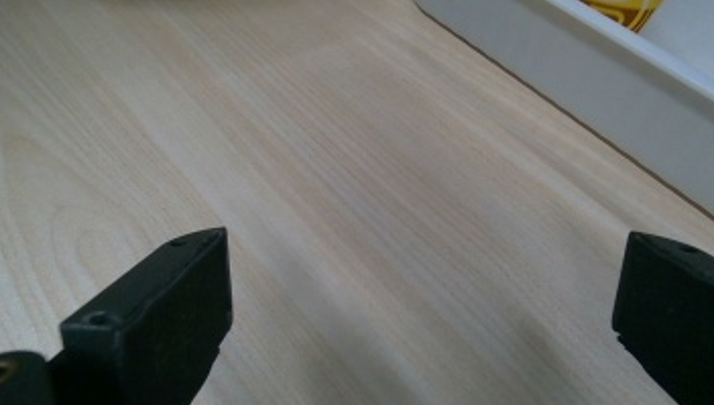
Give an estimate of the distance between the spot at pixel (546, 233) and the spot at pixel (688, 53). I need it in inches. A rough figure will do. That's roughly 4 in.
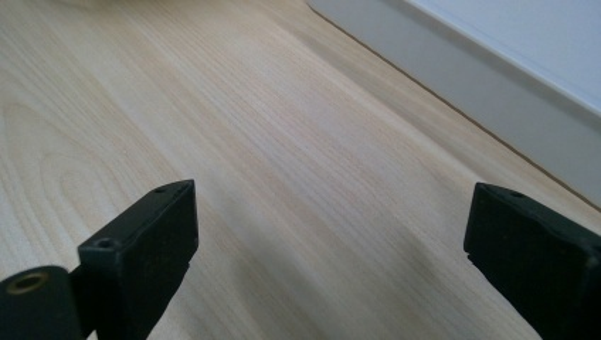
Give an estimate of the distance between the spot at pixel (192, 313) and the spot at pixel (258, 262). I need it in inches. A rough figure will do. That's roughly 1 in.
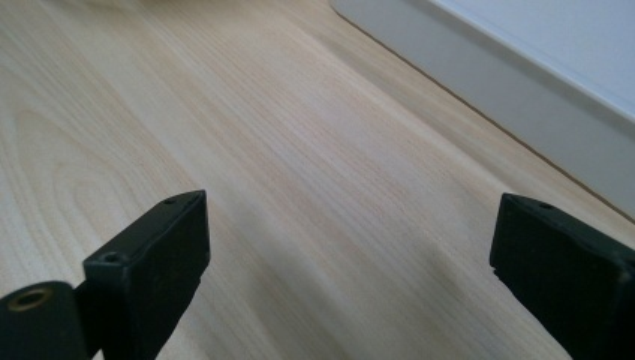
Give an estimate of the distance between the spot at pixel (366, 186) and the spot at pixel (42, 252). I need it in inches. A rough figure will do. That's roughly 5 in.
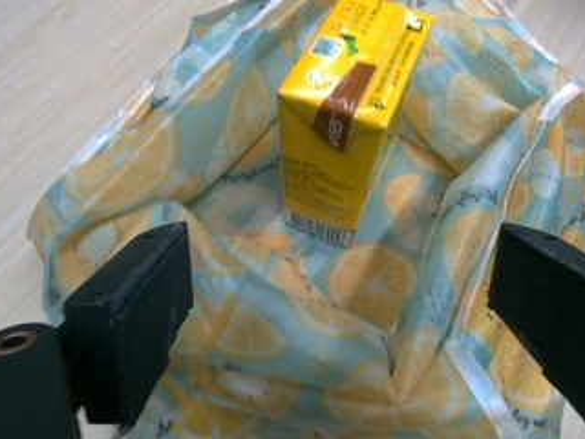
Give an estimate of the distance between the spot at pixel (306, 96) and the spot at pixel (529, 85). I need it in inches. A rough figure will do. That's roughly 6 in.
